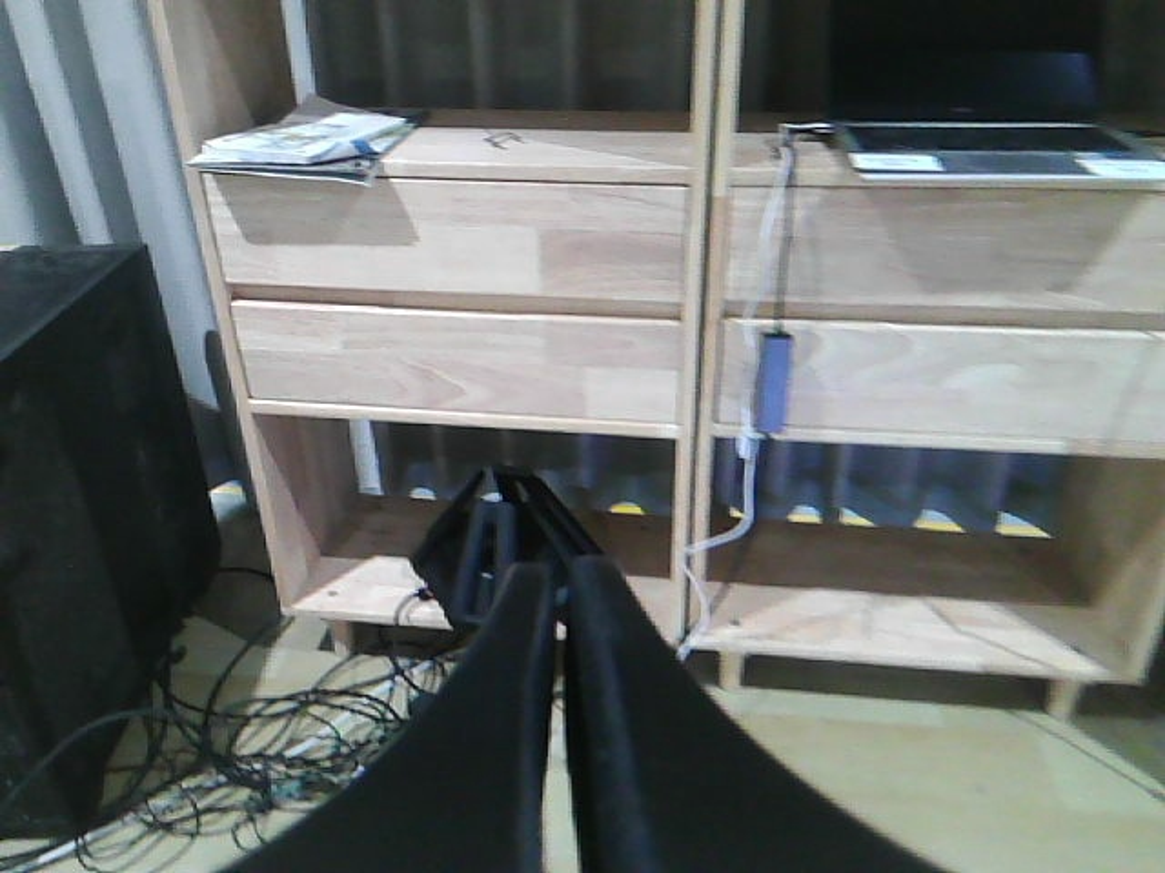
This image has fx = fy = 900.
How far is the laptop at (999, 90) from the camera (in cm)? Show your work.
Real size ≈ 29.5 cm
Opposite edges: (830, 90), (1098, 90)
Apparent size = 1098 − 830 = 268 px
Distance from the camera = focal length × real size / apparent size = 900 × 29.5 / 268 = 99.1 cm
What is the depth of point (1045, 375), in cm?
98.0
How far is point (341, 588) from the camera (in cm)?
135.4
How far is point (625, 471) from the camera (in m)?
1.487
